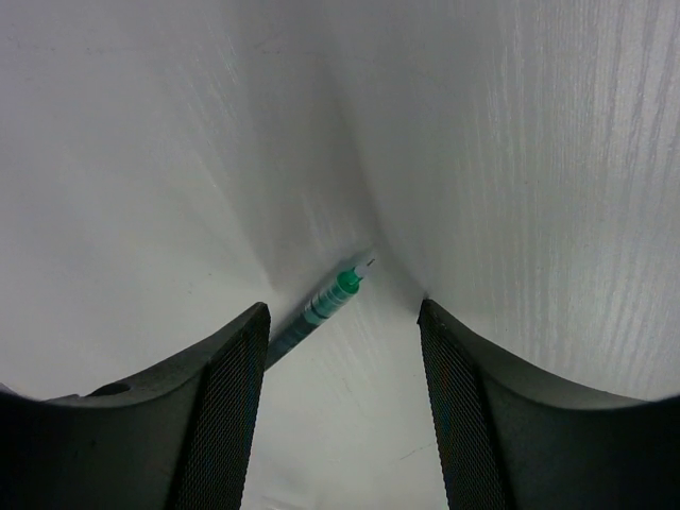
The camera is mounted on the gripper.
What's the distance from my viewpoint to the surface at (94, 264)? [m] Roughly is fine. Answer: Around 0.17 metres
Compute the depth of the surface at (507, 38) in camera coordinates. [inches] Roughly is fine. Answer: Around 4 inches
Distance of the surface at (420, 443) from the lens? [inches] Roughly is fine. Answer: Around 9 inches
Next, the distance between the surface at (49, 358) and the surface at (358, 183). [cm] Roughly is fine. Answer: Around 23 centimetres
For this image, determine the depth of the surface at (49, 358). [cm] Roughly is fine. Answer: Around 24 centimetres
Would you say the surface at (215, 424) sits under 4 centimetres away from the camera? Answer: No
